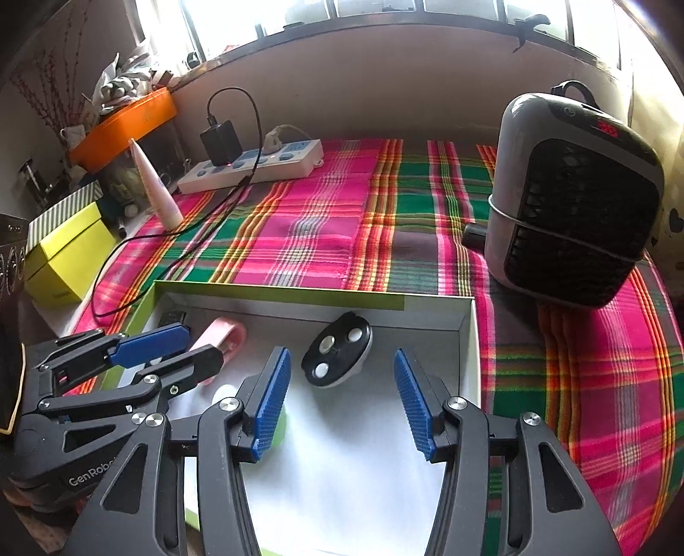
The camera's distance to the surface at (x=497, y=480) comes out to 9.1cm.
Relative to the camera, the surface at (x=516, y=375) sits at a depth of 12.5cm.
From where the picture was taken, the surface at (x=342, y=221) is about 23.9cm away.
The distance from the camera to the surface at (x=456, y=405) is 7.5cm.
